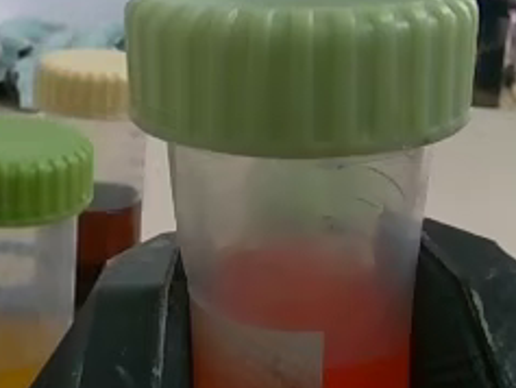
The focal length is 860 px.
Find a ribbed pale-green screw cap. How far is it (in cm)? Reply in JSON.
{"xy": [277, 62], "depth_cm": 7.0}
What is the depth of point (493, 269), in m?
0.082
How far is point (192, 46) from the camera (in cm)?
7.3
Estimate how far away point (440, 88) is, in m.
0.074
